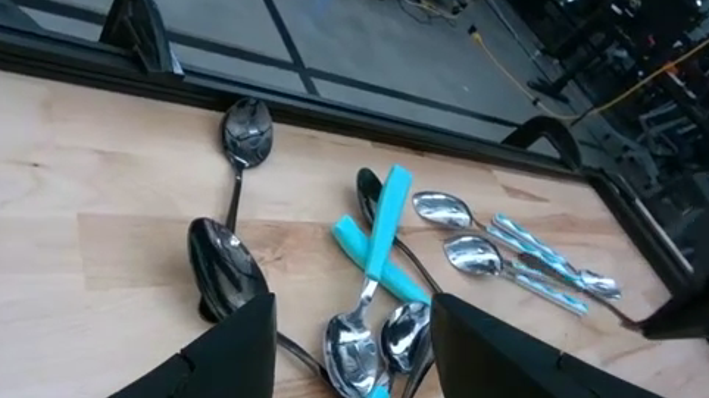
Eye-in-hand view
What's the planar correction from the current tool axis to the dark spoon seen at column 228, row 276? 51 mm left, then 46 mm down
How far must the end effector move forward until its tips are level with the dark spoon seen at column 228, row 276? 117 mm
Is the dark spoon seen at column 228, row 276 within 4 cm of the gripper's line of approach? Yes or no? No
